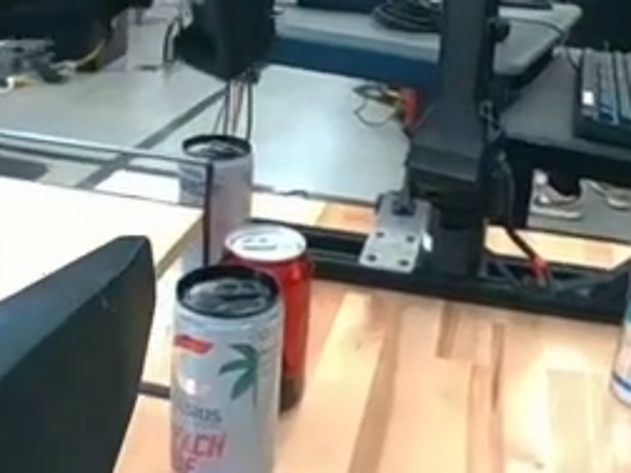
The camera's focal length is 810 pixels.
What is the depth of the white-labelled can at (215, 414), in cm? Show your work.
True size ≈ 5.2 cm
Endpoints: (174, 413), (277, 417)
Apparent size = sqrt((277 - 174)^2 + (417 - 413)^2) = 103 px
Depth = focal length * true size / apparent size = 810 * 5.2 / 103 = 40.9 cm
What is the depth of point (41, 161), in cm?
323.1
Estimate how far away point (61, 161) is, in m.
3.249
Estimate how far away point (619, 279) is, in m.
0.705
